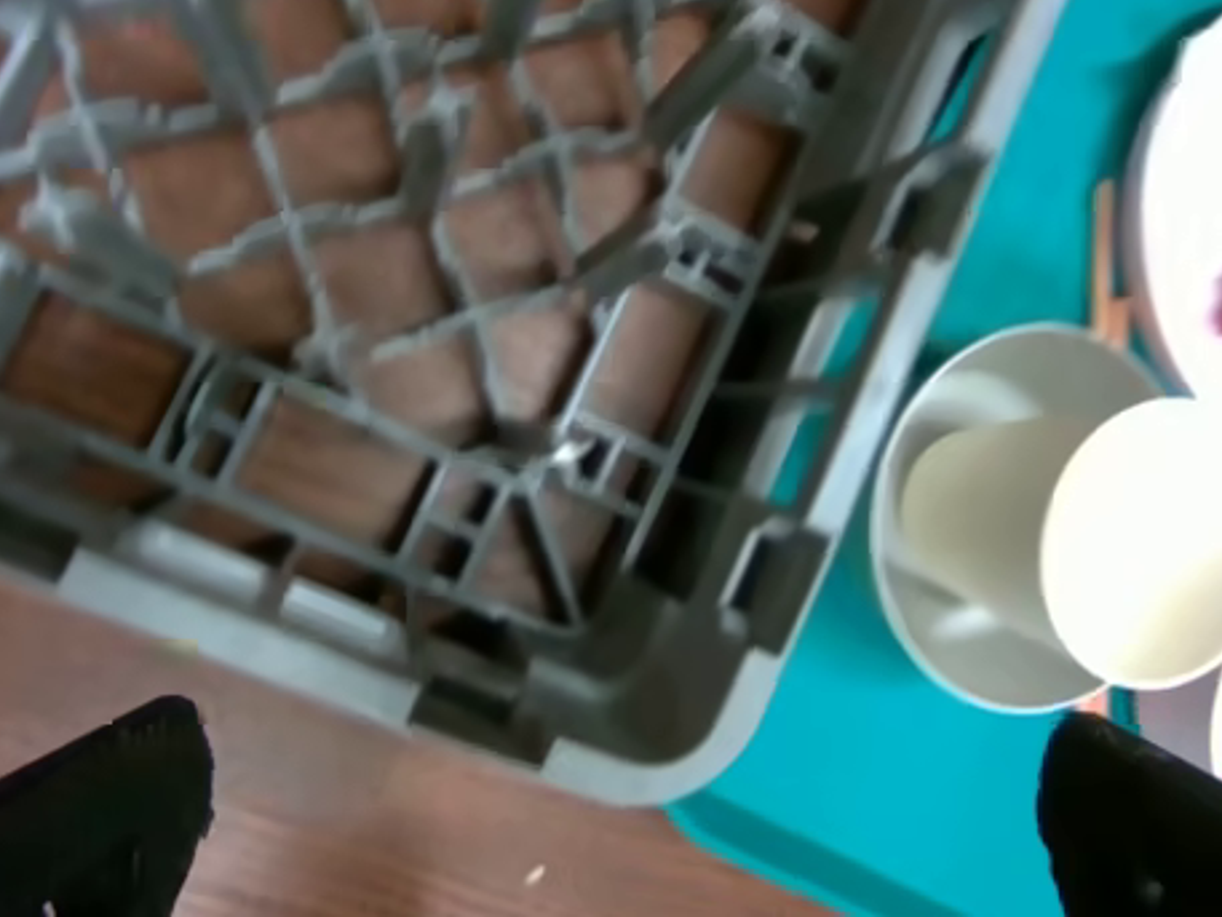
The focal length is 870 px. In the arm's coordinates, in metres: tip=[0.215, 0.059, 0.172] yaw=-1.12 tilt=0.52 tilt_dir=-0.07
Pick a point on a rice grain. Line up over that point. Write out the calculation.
Rice grain: at (538, 875)
Where the gripper would land: (469, 545)
Gap right in the picture: about 0.024 m
Gap up in the picture: about -0.111 m
Picture right, in the arm's axes = (cos(yaw), sin(yaw)) = (cos(-1.12), sin(-1.12)) = (0.436, -0.900)
Picture up, in the arm's axes = (-sin(yaw), cos(yaw)) = (0.900, 0.436)
Move = gap right * picture right + gap up * picture up = 0.024 * (0.436, -0.900) + (-0.111) * (0.900, 0.436) = (-0.089, -0.070) m
New position = tip + move = (0.215, 0.059) + (-0.089, -0.070) = (0.126, -0.011) m
Length of the move = sqrt((-0.089)^2 + (-0.070)^2) = 0.113 m
Lined up before the move (within 0.02 m)? 0.113 >= 0.02, so no
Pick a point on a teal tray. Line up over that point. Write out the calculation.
Teal tray: at (921, 784)
Where the gripper would land: (469, 545)
Gap right in the picture: about 0.163 m
Gap up in the picture: about -0.095 m
Picture right, in the arm's axes = (cos(yaw), sin(yaw)) = (cos(-1.12), sin(-1.12)) = (0.436, -0.900)
Picture up, in the arm's axes = (-sin(yaw), cos(yaw)) = (0.900, 0.436)
Move = gap right * picture right + gap up * picture up = 0.163 * (0.436, -0.900) + (-0.095) * (0.900, 0.436) = (-0.014, -0.188) m
New position = tip + move = (0.215, 0.059) + (-0.014, -0.188) = (0.201, -0.129) m
Length of the move = sqrt((-0.014)^2 + (-0.188)^2) = 0.189 m
Lined up before the move (within 0.02 m)? 0.189 >= 0.02, so no
